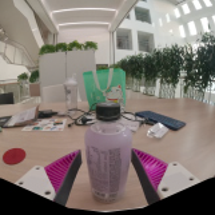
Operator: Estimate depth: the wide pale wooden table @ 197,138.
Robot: ~338 mm
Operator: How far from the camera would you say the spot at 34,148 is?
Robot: ~301 mm
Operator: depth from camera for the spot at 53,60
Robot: ~2816 mm
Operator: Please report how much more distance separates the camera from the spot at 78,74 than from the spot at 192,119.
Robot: ~2477 mm
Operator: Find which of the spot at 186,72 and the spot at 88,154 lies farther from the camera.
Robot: The spot at 186,72
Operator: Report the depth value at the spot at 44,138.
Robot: ~379 mm
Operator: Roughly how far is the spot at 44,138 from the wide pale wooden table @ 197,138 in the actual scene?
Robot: ~582 mm
